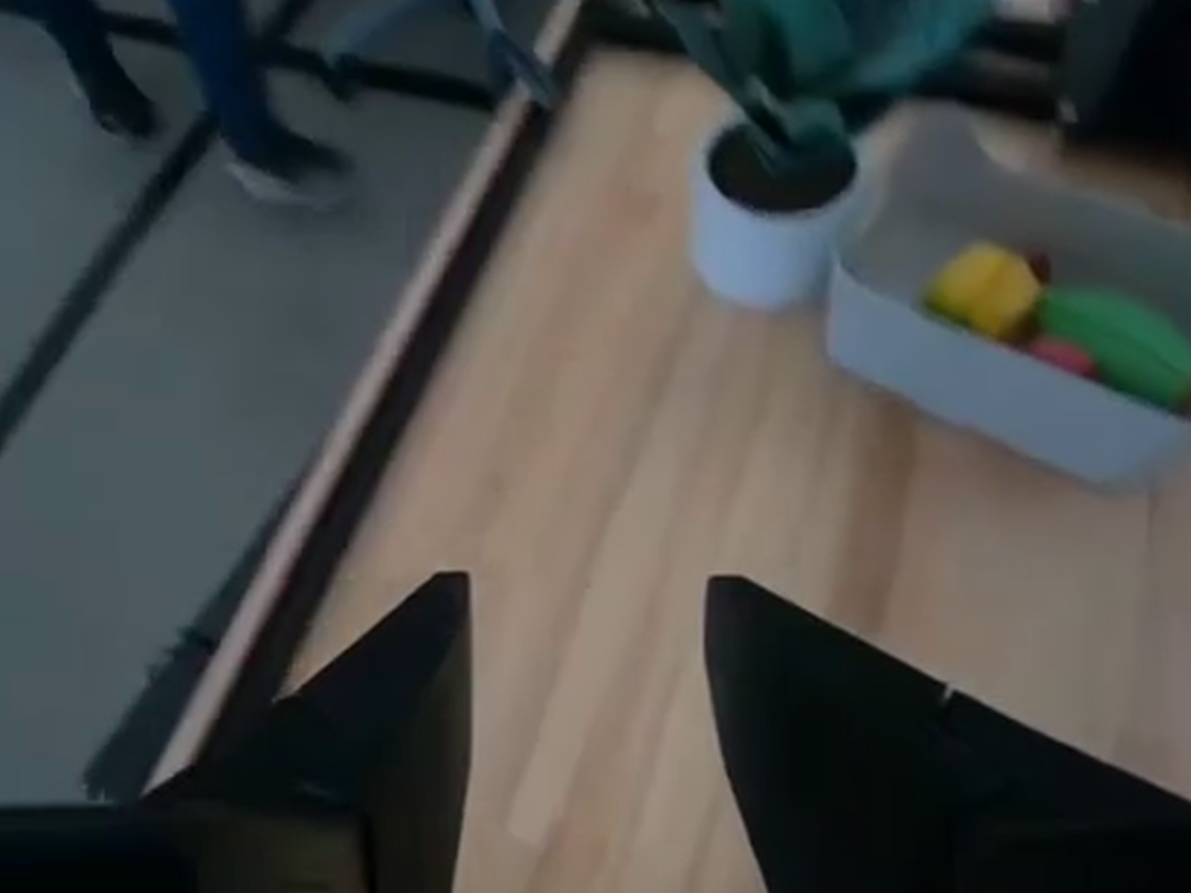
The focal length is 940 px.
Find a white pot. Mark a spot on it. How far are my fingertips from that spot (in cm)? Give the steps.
Where the fingertips would meet: pixel (593, 626), depth ≈ 11.0 cm
White pot: pixel (760, 250), depth ≈ 52.8 cm
Forward = object depth - fingertip depth = 52.8 - 11.0 = 41.8 cm
Right of the fingertips ≈ 13.3 cm
Down from the fingertips ≈ -13.8 cm
Straight-line distance = sqrt(forward^2 + right^2 + down^2) = sqrt(41.8^2 + 13.3^2 + (-13.8)^2) = 46.0 cm
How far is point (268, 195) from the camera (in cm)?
188.2
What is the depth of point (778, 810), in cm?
8.5
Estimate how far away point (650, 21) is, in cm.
67.7
